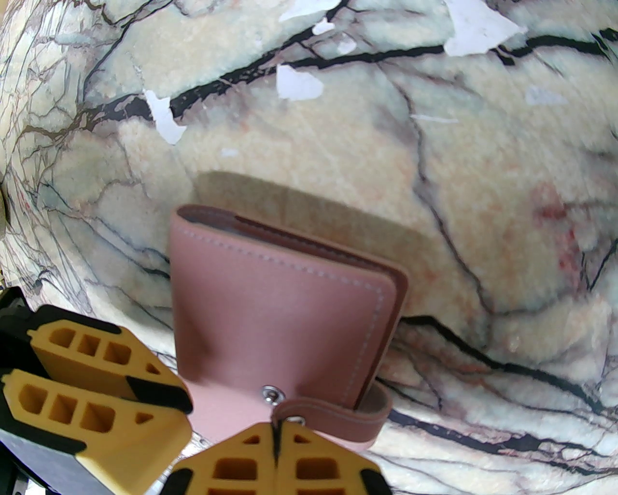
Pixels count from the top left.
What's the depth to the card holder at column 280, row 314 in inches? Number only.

3.4

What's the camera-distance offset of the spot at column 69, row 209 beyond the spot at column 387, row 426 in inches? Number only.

2.8

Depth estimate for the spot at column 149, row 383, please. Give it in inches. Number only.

3.7

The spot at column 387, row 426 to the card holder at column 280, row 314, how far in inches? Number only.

2.5

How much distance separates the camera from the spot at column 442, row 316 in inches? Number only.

3.2

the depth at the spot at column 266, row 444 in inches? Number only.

2.8

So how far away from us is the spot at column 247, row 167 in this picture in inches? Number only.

3.9

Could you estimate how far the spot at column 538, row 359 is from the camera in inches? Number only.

2.7

